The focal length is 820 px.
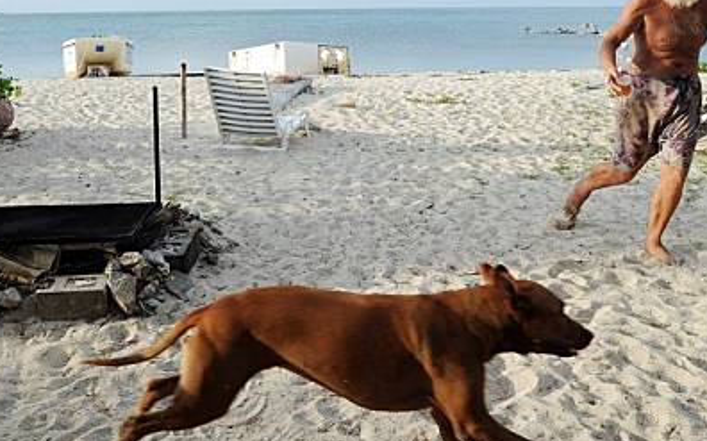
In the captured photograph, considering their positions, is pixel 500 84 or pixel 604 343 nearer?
pixel 604 343

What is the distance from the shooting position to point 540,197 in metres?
8.17

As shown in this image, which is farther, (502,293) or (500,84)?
(500,84)

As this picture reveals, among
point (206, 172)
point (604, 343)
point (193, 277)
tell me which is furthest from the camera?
point (206, 172)

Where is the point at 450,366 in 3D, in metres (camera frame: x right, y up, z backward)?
(0.32, -0.47, -2.67)

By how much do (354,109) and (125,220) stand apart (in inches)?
359

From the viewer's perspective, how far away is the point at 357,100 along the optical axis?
15.6 m

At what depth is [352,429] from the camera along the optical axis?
3.78 metres

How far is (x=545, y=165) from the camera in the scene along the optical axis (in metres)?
9.76

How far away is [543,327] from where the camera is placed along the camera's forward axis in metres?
2.71

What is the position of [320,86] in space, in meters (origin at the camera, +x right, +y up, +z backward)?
(-0.77, 3.14, -19.08)

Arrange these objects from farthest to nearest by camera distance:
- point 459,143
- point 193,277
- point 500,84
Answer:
point 500,84
point 459,143
point 193,277

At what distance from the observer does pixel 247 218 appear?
7.27 m

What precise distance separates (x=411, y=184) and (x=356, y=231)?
192cm

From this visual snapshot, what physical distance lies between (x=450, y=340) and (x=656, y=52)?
12.4 feet

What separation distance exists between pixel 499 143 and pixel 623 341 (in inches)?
264

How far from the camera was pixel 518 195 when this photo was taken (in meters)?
8.23

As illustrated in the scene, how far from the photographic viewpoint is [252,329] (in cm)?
276

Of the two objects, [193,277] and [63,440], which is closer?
[63,440]

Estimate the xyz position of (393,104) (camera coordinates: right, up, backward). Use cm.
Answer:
(75, 216, -1512)

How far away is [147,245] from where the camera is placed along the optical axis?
563cm

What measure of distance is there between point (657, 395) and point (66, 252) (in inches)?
146

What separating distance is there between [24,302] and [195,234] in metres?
1.37
